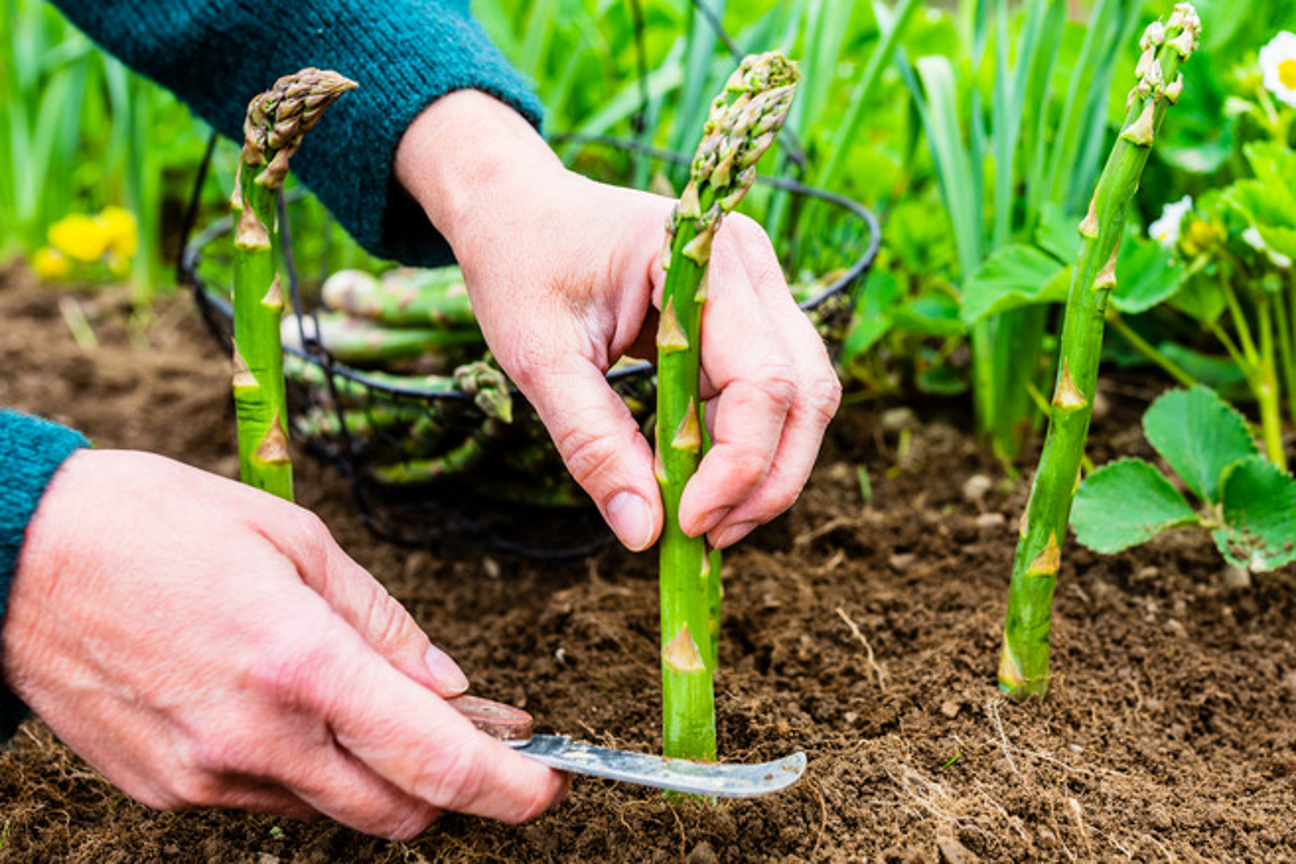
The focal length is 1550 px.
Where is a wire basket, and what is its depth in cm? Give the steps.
Location: (452, 417)
Edge pixels: (292, 423), (849, 298)
Span in pixels = sqrt((849 - 292)^2 + (423 - 298)^2) = 571 px
Real span ≈ 20.8 cm
Distance from the camera = focal length * real span / span in pixels = 1550 * 20.8 / 571 = 56.5 cm
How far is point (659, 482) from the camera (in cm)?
37.1
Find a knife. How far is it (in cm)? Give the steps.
Location: (626, 760)
Edge pixels: (448, 701), (792, 784)
Span in pixels = sqrt((792 - 448)^2 + (784 - 701)^2) = 354 px
Real span ≈ 8.2 cm
Distance from the camera = focal length * real span / span in pixels = 1550 * 8.2 / 354 = 35.9 cm
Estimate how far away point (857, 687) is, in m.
0.446
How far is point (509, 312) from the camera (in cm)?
40.1
